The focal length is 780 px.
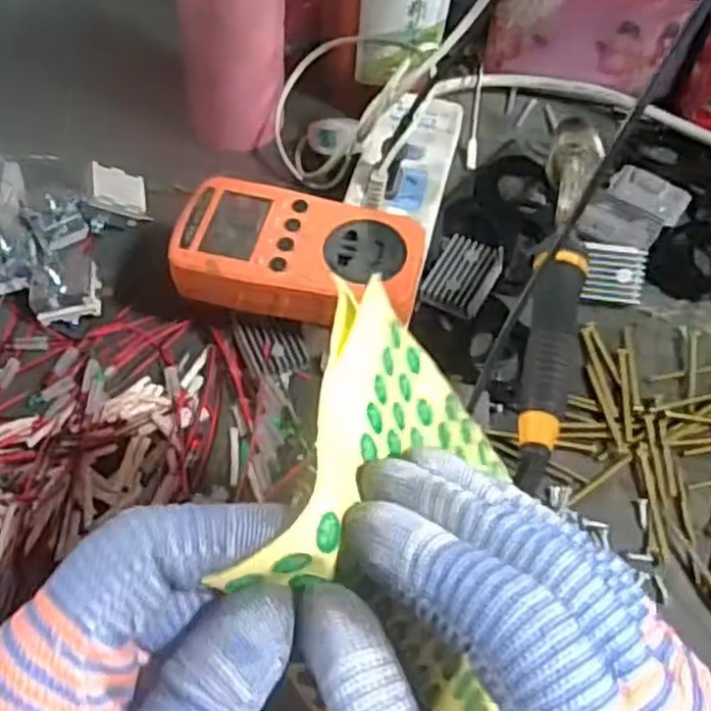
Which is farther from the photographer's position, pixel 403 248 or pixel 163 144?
pixel 163 144

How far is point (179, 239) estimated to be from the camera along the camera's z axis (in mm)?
401

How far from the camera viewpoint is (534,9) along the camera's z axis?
52.9 centimetres

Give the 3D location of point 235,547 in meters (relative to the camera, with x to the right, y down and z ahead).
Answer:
(-0.027, 0.043, 0.177)

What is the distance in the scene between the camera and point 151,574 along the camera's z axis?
17.2cm

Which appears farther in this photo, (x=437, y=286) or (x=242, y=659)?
(x=437, y=286)

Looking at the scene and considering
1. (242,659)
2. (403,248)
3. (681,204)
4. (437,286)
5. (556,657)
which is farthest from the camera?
(681,204)

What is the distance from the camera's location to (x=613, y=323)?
476 millimetres

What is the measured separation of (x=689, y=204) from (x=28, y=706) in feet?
1.573

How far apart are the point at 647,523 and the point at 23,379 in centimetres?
33.3

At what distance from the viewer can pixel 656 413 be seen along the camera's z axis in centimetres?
44.0

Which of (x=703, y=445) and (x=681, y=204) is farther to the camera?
(x=681, y=204)

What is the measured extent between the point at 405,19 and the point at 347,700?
0.423 m

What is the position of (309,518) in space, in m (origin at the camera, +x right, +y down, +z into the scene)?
(-0.011, 0.037, 0.184)

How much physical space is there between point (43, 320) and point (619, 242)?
0.340 metres

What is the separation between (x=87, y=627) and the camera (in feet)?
0.544

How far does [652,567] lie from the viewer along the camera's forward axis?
40.4 cm

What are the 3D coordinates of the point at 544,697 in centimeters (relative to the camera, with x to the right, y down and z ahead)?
(3.5, 6.4, 15.8)

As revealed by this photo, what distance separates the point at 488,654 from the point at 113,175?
0.390 meters

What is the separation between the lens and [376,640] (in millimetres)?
180

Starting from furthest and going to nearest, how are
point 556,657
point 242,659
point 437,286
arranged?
point 437,286 → point 242,659 → point 556,657

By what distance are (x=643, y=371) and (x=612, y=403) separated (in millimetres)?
37

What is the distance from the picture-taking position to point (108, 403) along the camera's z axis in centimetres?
41.1
